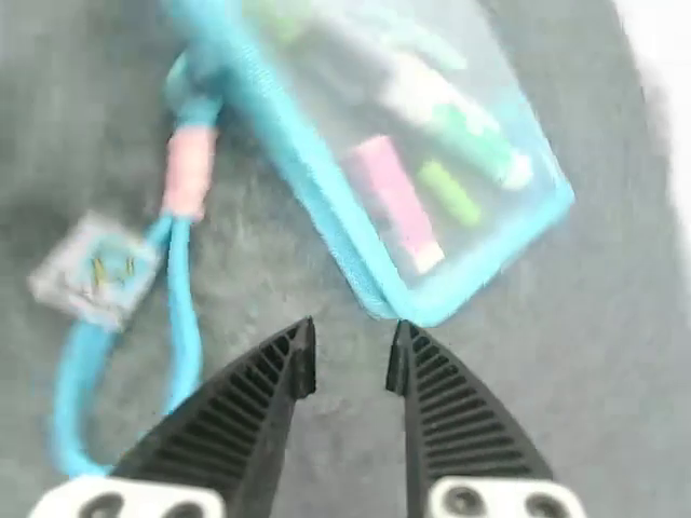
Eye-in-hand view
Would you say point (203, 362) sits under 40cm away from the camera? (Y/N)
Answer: Y.
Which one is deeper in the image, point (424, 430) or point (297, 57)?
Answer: Point (297, 57).
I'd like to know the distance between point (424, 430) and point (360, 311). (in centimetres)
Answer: 12cm.
